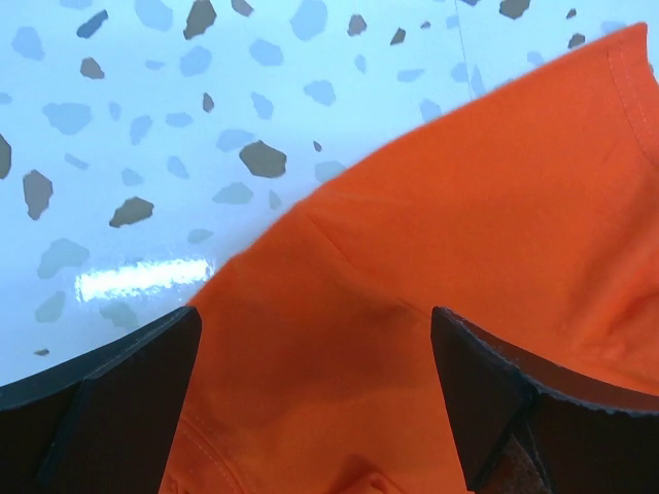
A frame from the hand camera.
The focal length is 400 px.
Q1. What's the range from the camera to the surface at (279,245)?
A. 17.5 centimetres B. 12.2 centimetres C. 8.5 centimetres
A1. A.

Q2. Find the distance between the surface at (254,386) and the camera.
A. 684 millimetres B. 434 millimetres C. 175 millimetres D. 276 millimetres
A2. C.

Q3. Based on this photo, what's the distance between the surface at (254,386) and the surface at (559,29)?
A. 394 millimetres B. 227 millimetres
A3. B.

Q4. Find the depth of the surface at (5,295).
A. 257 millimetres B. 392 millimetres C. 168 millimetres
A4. C.

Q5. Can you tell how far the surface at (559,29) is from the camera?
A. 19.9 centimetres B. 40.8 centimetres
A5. A.

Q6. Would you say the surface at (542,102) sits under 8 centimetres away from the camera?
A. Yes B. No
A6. B.

